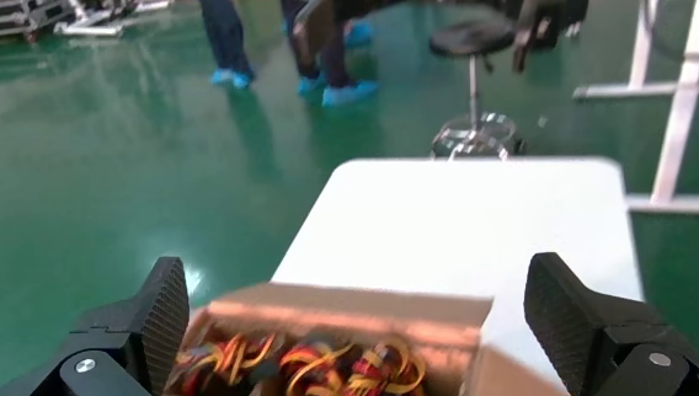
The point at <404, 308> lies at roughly 0.463 m from the camera.
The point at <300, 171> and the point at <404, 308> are 2.022 m apart.
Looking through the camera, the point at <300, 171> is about 2.455 m away.
